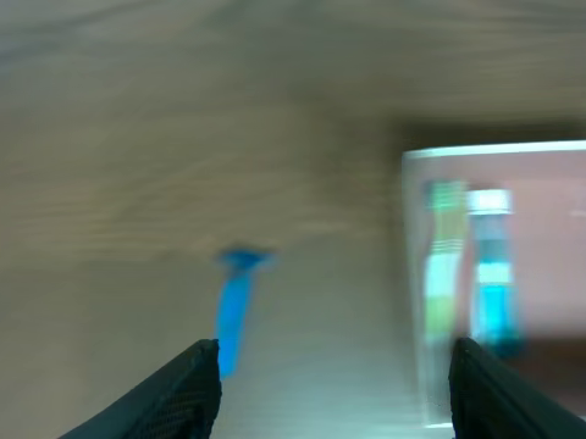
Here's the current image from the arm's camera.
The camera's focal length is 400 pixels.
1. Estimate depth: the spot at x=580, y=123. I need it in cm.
Approximately 36.1 centimeters.
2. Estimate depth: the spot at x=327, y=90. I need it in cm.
Approximately 39.9 centimeters.
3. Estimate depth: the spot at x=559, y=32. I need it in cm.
Approximately 38.0 centimeters.
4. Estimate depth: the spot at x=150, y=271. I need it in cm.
Approximately 38.8 centimeters.
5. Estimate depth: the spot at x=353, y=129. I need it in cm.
Approximately 38.8 centimeters.
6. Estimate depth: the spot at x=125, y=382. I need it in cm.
Approximately 37.2 centimeters.
